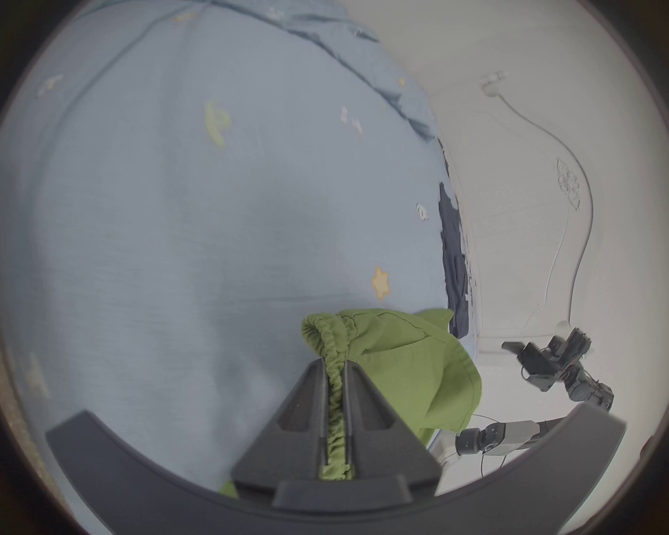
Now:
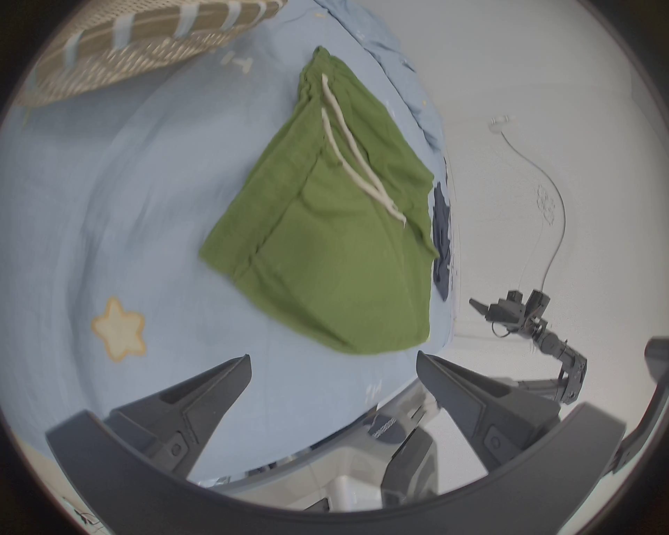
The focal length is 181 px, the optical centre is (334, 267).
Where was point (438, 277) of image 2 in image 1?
[457, 329]
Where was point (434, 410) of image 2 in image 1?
[454, 458]
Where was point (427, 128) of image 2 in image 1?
[413, 114]
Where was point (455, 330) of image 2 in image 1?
[479, 346]
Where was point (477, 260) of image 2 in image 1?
[497, 265]
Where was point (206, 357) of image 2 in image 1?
out of view
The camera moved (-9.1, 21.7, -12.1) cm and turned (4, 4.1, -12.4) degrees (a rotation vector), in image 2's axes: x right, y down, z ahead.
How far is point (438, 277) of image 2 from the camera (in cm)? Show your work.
Match in image 1: (457, 329)
Lens distortion: too large to triangulate
Depth ≈ 52.7 cm
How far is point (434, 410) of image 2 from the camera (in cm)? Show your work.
Match in image 1: (454, 458)
Lens distortion: too large to triangulate
Depth ≈ 39.4 cm
